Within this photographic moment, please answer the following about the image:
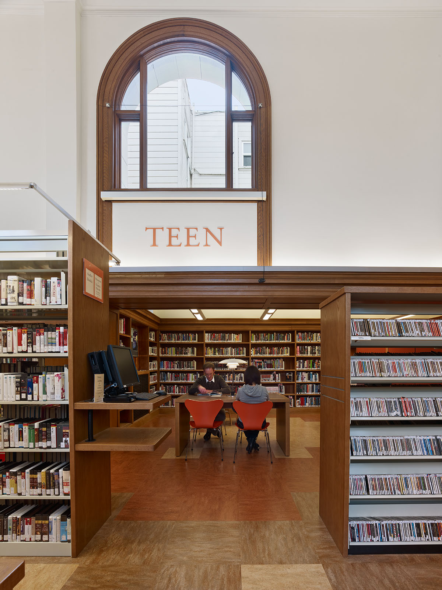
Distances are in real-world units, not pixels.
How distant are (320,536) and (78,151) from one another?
563 centimetres

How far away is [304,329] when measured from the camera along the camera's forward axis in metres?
10.9

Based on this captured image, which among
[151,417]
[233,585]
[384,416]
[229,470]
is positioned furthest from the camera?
[151,417]

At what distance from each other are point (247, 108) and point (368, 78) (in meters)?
1.83

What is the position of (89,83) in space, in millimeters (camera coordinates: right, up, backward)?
(-1957, 3143, -6137)

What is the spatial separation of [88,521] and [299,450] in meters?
3.91

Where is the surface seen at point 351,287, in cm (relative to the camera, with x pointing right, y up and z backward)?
(99, 6, -313)

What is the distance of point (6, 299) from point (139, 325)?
6.32 metres

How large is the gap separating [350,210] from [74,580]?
5358 mm

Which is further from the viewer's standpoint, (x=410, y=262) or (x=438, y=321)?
(x=410, y=262)

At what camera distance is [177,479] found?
16.4 ft

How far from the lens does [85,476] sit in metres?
3.34

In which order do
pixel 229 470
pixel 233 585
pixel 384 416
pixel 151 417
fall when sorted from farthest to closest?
pixel 151 417 → pixel 229 470 → pixel 384 416 → pixel 233 585

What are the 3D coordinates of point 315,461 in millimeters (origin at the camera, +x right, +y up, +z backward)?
(1315, -2329, -5754)

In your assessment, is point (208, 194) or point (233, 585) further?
point (208, 194)

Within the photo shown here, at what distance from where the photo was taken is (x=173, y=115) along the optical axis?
21.7 ft

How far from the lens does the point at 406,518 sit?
10.8 ft

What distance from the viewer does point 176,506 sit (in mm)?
4141

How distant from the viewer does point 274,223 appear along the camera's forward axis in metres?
6.03

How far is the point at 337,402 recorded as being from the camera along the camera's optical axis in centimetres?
340

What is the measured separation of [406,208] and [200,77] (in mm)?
3793

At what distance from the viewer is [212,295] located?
229 inches

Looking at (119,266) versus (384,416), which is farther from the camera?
(119,266)
